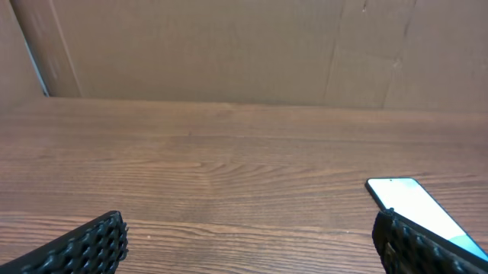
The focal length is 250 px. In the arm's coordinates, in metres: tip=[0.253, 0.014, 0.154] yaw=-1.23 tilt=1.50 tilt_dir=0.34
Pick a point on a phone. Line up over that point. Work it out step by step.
Phone: pixel (399, 193)
Spot straight below the gripper: below the image
Error right in the image ≈ 0.219 m
Error up in the image ≈ 0.189 m
Image right, in the arm's axes = (cos(yaw), sin(yaw)) = (cos(-1.23), sin(-1.23)) = (0.334, -0.942)
Image up, in the arm's axes = (-sin(yaw), cos(yaw)) = (0.942, 0.334)
Move = error right · image right + error up · image up = 0.219 · (0.334, -0.942) + 0.189 · (0.942, 0.334) = (0.251, -0.143) m
New position = tip + move = (0.253, 0.014) + (0.251, -0.143) = (0.504, -0.129) m
Distance to move = √(0.251² + (-0.143)²) = 0.289 m
Lined up before moving (within 0.02 m)? 0.289 ≥ 0.02, so no
